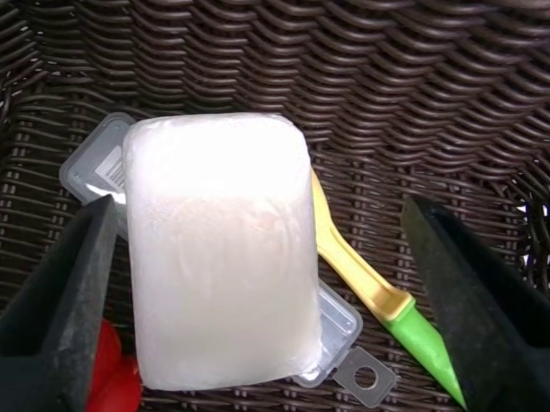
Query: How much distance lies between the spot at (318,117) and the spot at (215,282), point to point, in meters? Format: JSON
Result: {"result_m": 0.095}
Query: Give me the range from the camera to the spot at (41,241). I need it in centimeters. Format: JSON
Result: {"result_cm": 17.9}
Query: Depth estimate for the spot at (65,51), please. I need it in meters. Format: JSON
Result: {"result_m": 0.176}
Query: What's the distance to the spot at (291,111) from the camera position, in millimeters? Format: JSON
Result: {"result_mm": 195}
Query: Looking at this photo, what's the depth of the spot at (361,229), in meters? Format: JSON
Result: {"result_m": 0.213}
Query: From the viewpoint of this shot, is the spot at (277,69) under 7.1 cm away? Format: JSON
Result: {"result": false}
